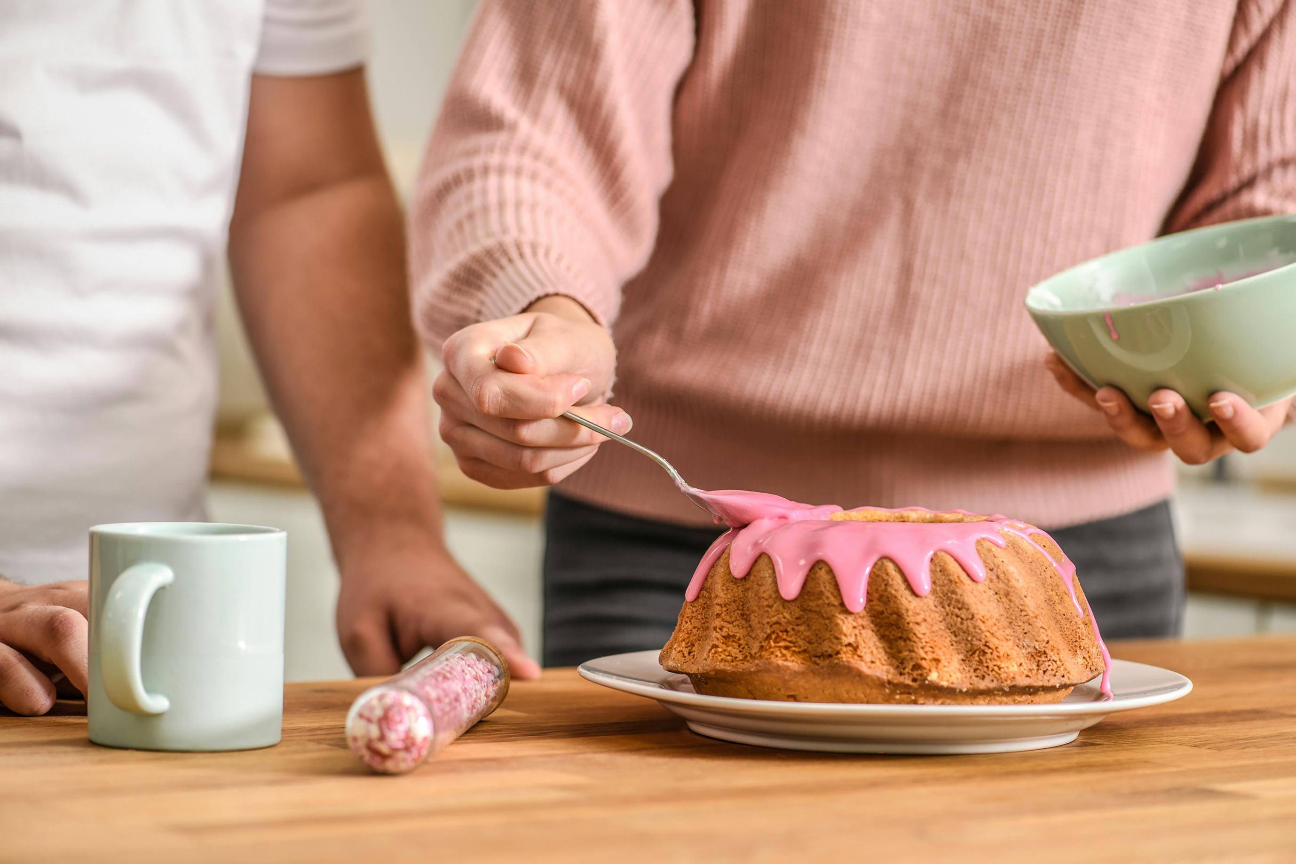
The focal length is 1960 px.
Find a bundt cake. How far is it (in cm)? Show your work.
Location: (883, 610)
Edges: (684, 602), (1093, 622)
Apparent span = √((1093 - 684)² + (622 - 602)²) = 409 px
True span ≈ 17.3 cm
Distance from the camera = focal length · true span / apparent span = 1960 · 17.3 / 409 = 82.9 cm
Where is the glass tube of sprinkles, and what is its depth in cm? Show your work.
Location: (427, 705)
Edges: (355, 751), (501, 655)
Apparent span = √((501 - 355)² + (751 - 655)²) = 175 px
True span ≈ 6.9 cm
Distance from the camera = focal length · true span / apparent span = 1960 · 6.9 / 175 = 77.3 cm
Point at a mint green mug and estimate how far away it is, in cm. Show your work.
Location: (187, 636)
Edges: (184, 748), (187, 522)
Apparent span = √((187 - 184)² + (748 - 522)²) = 226 px
True span ≈ 8.9 cm
Distance from the camera = focal length · true span / apparent span = 1960 · 8.9 / 226 = 77.2 cm
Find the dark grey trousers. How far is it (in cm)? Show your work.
Location: (659, 568)
Edges: (544, 583), (1182, 573)
Apparent span = √((1182 - 544)² + (583 - 573)²) = 638 px
True span ≈ 40.8 cm
Distance from the camera = focal length · true span / apparent span = 1960 · 40.8 / 638 = 125.3 cm
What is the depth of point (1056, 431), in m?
1.200
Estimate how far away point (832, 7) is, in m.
1.155
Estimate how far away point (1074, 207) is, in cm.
119.6
